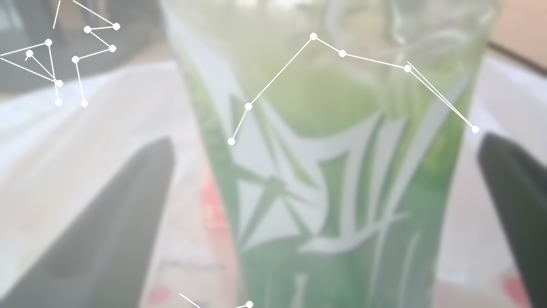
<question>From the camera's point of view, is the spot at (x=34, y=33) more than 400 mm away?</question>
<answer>Yes</answer>
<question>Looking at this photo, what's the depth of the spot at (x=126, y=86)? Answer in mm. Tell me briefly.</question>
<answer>About 218 mm from the camera.</answer>
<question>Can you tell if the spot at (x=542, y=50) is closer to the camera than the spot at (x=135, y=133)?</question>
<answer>No</answer>
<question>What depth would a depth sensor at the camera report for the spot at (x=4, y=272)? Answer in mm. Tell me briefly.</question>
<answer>Roughly 190 mm from the viewpoint.</answer>
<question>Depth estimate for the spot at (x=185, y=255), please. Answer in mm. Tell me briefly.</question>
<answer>Close to 211 mm.</answer>
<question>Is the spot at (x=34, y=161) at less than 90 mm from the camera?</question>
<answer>No</answer>
